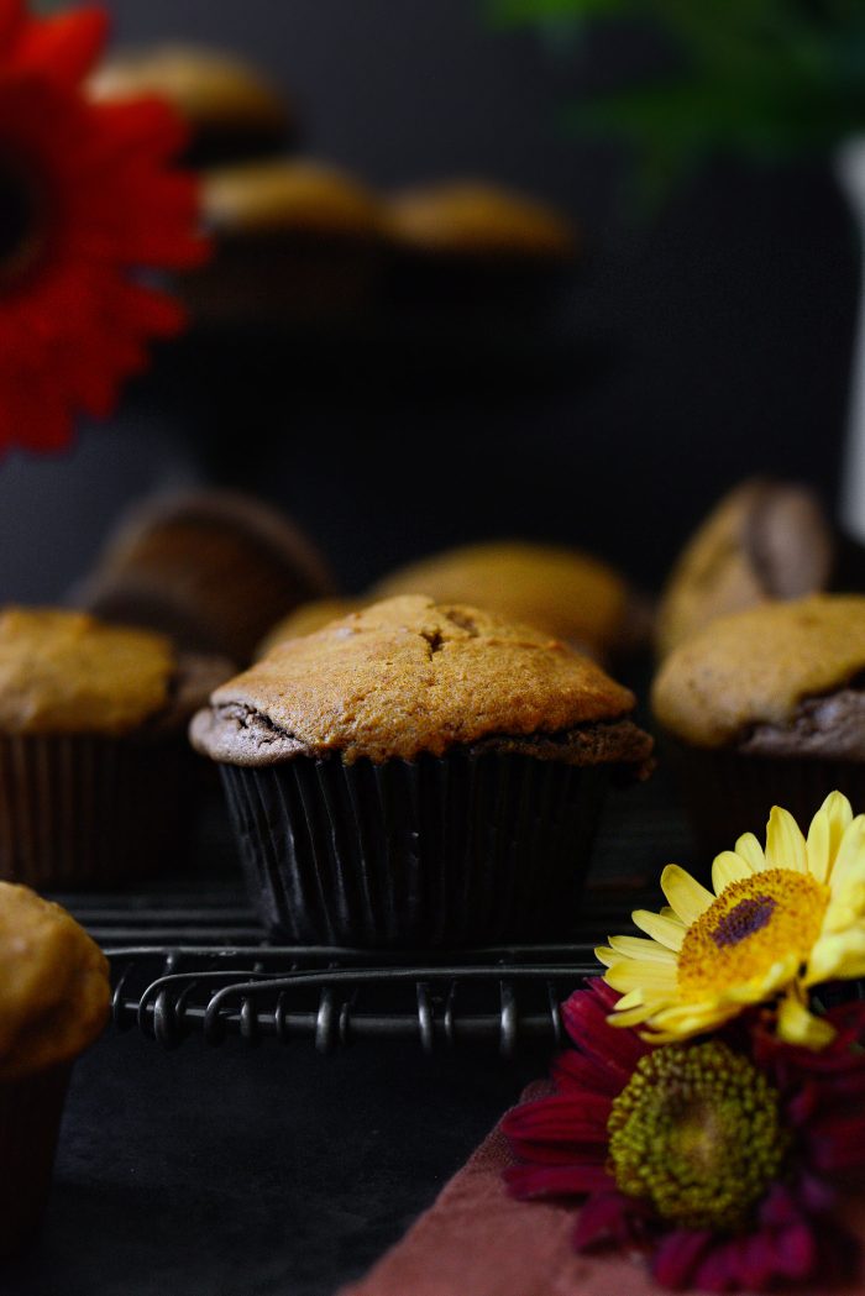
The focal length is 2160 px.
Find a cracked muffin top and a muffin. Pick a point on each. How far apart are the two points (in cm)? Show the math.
Cracked muffin top: pixel (420, 692), depth ≈ 35.6 cm
Muffin: pixel (420, 775), depth ≈ 35.7 cm
Offset across the image ≈ 1.4 cm
Depth offset = 35.7 - 35.6 = 0.1 cm
Distance = sqrt(offset across the image^2 + depth offset^2) = sqrt(1.4^2 + 0.1^2) = 1.4 cm
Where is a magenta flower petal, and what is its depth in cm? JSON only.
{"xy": [560, 1121], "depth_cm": 30.5}
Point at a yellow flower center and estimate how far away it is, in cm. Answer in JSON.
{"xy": [697, 1136], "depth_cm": 29.1}
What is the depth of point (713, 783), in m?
0.406
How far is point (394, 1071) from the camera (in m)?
0.357
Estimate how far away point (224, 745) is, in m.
0.369
